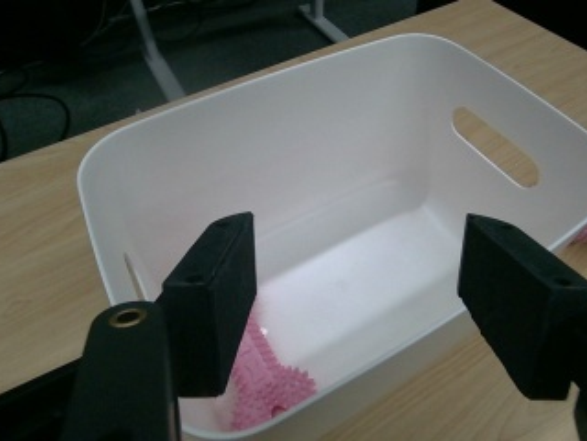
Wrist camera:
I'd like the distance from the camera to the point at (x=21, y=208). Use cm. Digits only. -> 38.9
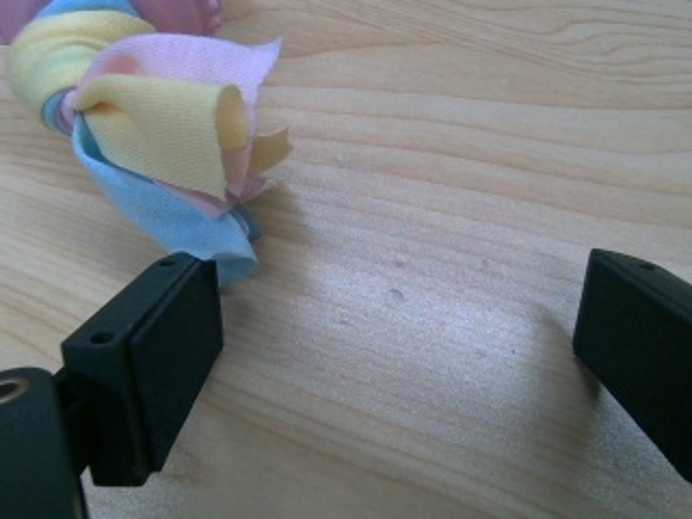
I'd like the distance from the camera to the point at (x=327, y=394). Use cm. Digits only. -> 9.8
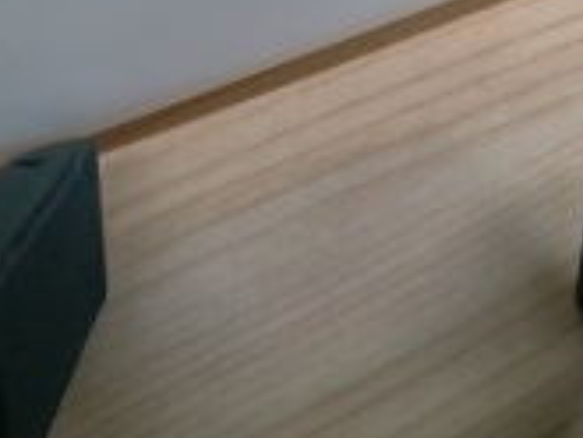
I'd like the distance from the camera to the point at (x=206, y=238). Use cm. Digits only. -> 11.1
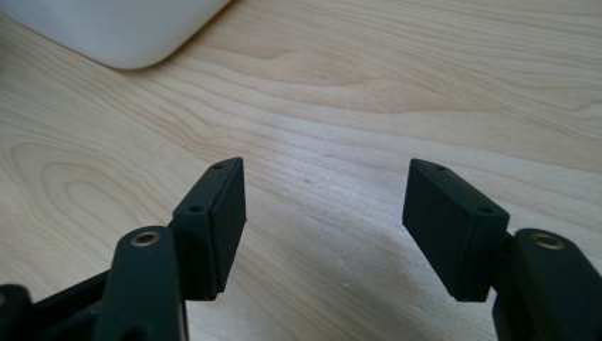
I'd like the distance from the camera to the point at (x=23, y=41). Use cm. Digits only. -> 22.2
